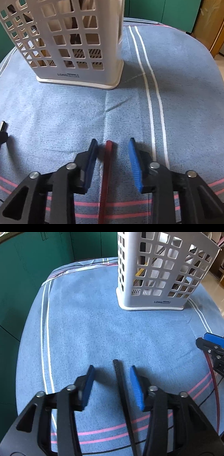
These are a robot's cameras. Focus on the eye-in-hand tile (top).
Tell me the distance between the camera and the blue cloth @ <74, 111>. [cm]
I'd say 15.0 centimeters.
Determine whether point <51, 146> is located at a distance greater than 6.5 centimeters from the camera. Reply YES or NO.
YES
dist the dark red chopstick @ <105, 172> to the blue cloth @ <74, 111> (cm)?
Around 8.1 centimeters, point to point.
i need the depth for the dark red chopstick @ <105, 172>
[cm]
11.7 centimeters.
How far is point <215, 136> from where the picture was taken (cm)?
12.5 centimeters.
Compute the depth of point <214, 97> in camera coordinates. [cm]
The camera is 15.2 centimeters from point <214, 97>.
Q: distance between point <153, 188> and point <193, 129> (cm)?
Best guess: 10.5 centimeters.
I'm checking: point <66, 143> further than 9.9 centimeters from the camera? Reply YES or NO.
YES
